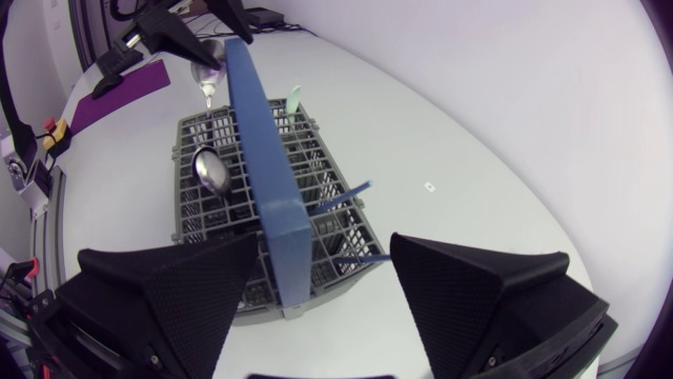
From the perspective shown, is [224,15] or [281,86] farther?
[281,86]

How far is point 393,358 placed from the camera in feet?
0.685

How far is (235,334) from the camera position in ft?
0.679

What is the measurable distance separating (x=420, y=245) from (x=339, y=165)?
311mm

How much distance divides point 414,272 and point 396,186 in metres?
0.304

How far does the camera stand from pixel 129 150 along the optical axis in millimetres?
345

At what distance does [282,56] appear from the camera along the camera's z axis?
0.646 m

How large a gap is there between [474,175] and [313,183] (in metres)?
0.377

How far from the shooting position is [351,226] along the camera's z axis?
0.188 metres

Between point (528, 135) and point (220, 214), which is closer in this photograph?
point (220, 214)

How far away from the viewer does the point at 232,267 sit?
81mm

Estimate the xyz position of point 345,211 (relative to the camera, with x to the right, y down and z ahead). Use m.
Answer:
(0.015, 0.028, 0.197)

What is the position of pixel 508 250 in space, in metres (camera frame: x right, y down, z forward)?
(0.319, 0.127, 0.317)

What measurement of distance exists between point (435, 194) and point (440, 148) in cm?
13.0

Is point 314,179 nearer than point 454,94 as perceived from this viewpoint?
Yes

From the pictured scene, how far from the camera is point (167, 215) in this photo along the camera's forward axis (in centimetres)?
28.3

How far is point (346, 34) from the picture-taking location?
70.5 cm
